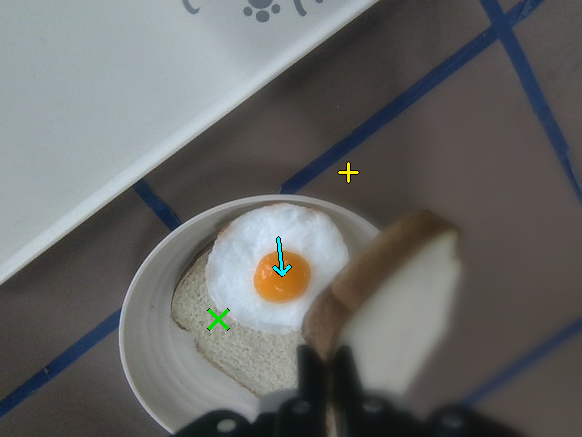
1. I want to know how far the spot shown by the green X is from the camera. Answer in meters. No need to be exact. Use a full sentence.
The z-distance from the camera to the spot shown by the green X is 0.28 m.
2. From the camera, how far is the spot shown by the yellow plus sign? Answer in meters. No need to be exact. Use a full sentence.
The spot shown by the yellow plus sign is at a depth of 0.28 m.
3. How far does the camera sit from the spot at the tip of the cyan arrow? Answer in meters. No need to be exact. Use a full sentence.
The spot at the tip of the cyan arrow lies at roughly 0.26 m from the camera.
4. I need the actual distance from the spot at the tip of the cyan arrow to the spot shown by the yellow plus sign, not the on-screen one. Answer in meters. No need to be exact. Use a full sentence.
The spot at the tip of the cyan arrow and the spot shown by the yellow plus sign are 0.08 m apart.
